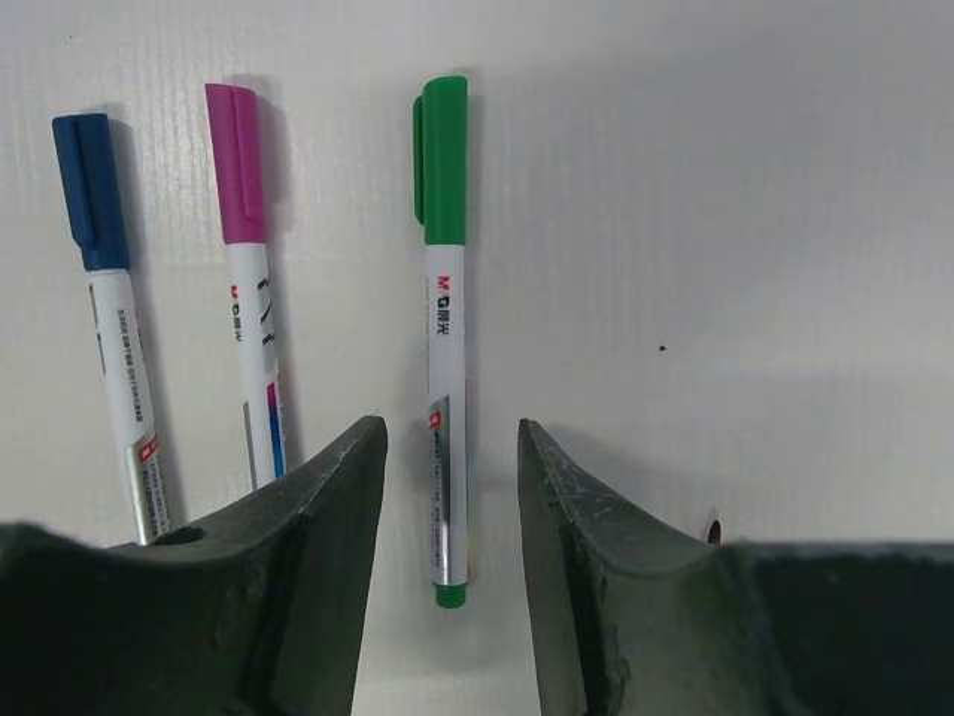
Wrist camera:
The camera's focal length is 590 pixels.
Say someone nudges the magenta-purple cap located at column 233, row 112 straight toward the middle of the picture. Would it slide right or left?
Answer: Right
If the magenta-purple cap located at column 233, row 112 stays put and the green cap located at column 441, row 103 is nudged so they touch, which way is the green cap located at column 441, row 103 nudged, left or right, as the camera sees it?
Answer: Left
